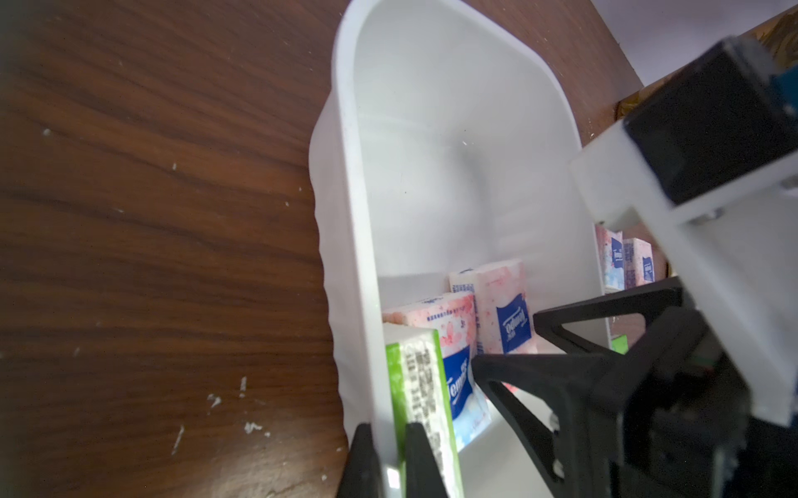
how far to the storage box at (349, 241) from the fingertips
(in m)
0.06 m.
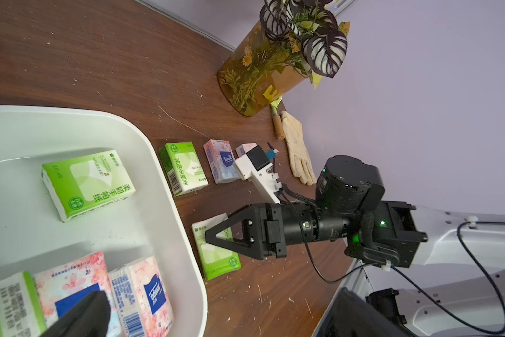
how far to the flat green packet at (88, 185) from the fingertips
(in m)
0.20 m.
